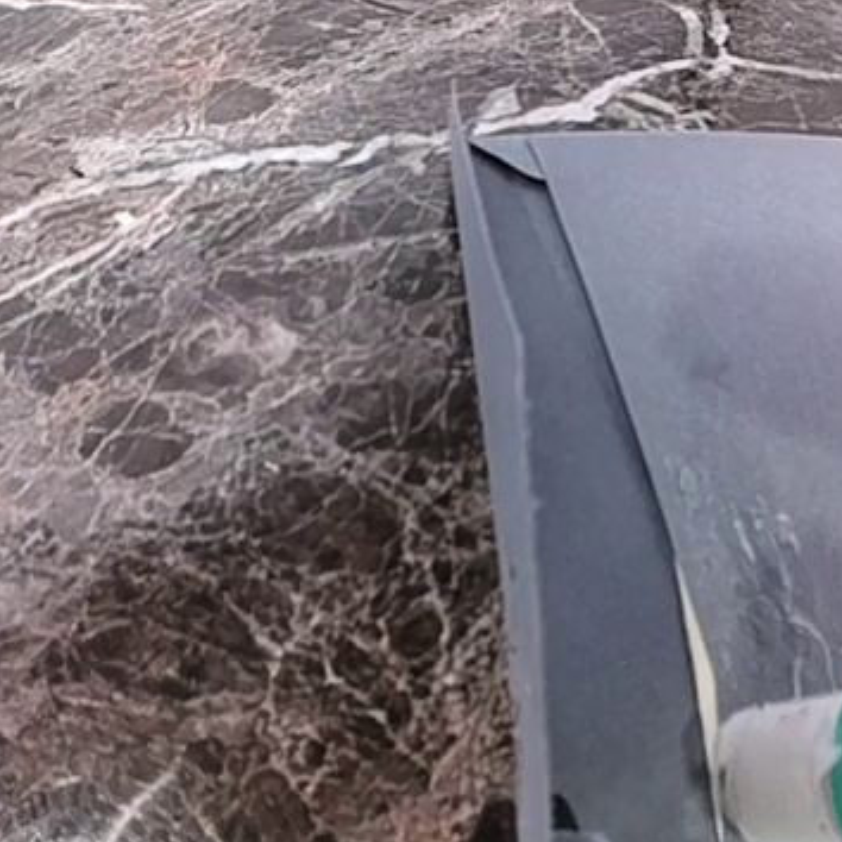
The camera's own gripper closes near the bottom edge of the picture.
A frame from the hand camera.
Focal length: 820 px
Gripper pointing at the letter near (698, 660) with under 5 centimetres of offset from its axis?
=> yes
